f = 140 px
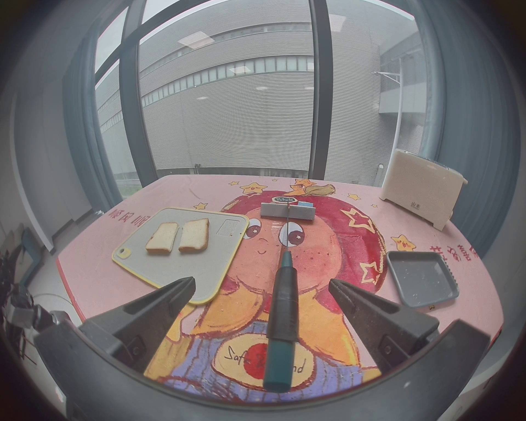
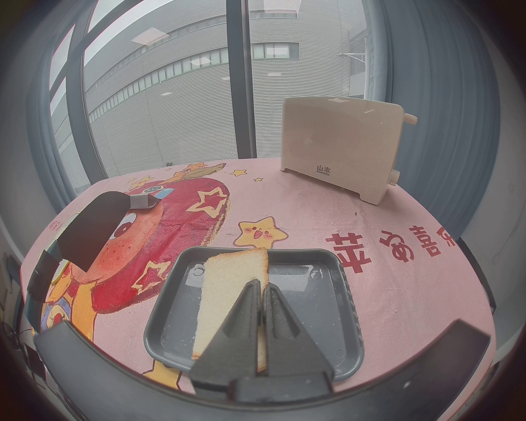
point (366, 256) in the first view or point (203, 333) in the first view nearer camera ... Point (203, 333) in the first view
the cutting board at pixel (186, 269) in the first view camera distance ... 19.8 centimeters
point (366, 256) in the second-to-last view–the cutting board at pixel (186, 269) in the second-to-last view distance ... 29.8 centimeters
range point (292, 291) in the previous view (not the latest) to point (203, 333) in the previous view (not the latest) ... 11.8 centimeters
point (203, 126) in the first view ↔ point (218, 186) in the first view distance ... 70.7 centimeters
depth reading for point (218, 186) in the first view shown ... 47.3 centimeters
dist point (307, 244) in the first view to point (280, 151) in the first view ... 77.0 centimeters
